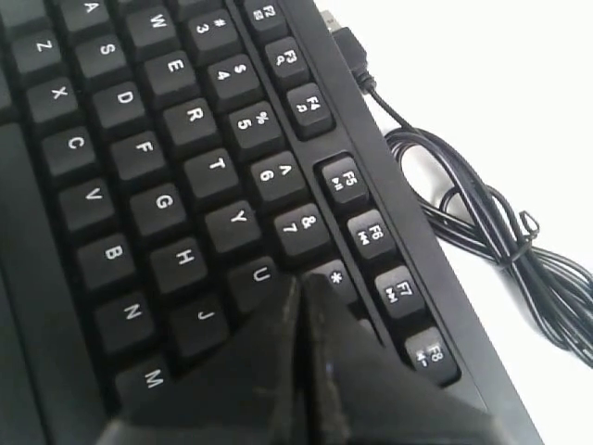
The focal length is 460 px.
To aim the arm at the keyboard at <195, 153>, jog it 0.034 metres to the left and 0.038 metres up.
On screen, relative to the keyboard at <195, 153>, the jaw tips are lower.
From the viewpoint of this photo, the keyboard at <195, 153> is 0.146 metres away.
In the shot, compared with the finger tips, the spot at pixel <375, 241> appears higher.
